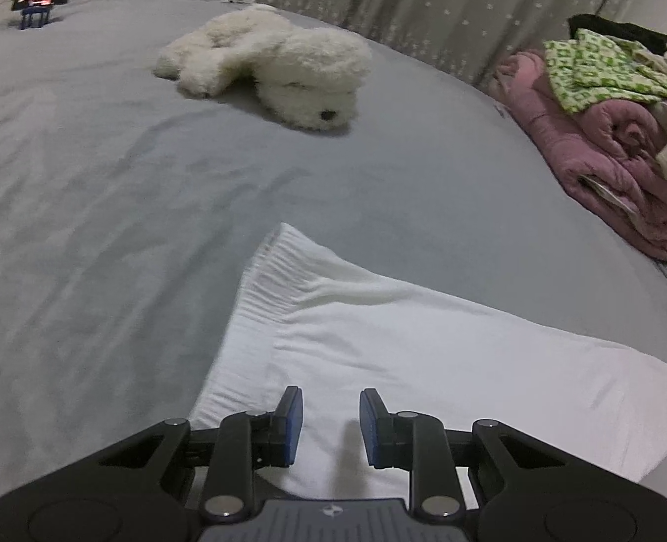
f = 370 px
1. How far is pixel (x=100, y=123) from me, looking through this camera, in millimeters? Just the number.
276
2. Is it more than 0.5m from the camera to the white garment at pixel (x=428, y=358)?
no
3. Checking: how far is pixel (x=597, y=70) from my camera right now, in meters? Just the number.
0.670
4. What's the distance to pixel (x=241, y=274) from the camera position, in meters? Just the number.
0.218
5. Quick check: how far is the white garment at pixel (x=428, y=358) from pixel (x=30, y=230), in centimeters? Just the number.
27.0
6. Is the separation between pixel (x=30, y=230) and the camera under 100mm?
no
